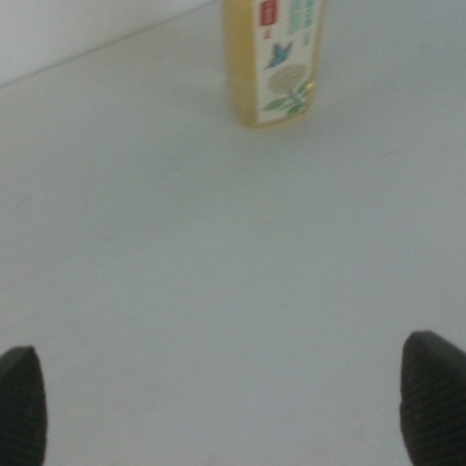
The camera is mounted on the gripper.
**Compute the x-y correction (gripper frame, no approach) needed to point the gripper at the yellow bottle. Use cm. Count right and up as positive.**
3.3, 6.1

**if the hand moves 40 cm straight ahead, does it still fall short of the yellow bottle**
No

